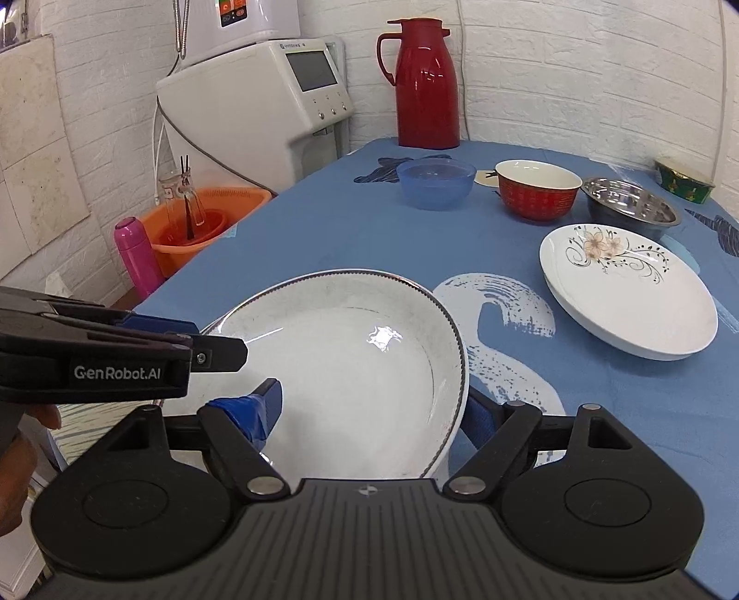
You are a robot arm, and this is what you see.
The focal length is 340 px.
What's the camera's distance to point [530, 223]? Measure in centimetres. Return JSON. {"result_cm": 36.1}
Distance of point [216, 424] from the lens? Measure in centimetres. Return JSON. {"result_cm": 7.7}
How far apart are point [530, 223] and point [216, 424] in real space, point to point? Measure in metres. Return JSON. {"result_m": 0.382}
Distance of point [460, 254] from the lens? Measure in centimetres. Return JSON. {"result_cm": 31.9}
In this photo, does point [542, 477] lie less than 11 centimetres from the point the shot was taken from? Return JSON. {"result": true}
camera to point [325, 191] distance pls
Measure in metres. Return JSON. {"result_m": 0.488}
